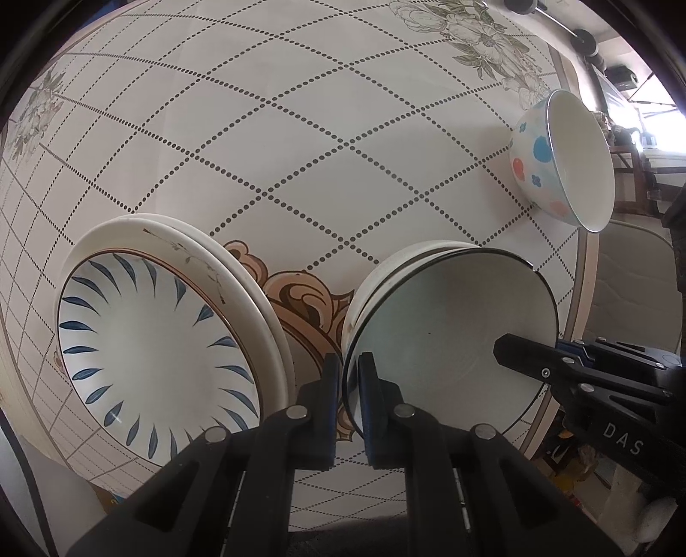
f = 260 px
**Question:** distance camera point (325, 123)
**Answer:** Somewhere near 15.0 cm.

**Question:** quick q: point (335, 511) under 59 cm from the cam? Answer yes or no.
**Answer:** Yes

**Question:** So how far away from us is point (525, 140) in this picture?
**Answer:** The depth is 13.3 cm.

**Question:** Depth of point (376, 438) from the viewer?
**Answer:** About 7.0 cm from the camera.

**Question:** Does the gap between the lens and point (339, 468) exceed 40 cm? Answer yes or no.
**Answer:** No

